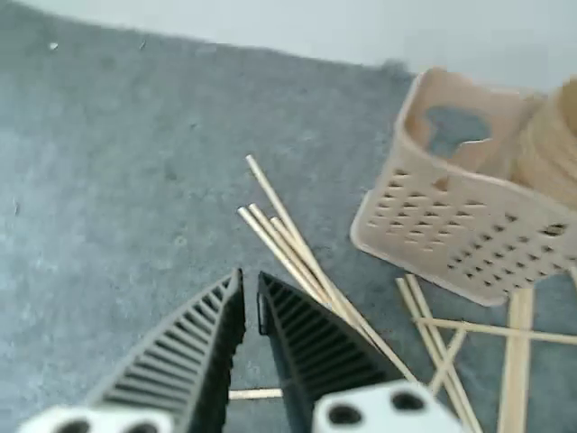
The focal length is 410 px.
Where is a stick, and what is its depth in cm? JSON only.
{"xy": [457, 340], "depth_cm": 34.1}
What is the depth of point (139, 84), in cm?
46.2
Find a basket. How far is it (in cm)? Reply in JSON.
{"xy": [480, 234], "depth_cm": 28.7}
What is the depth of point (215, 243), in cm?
37.3
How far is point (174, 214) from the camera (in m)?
0.384
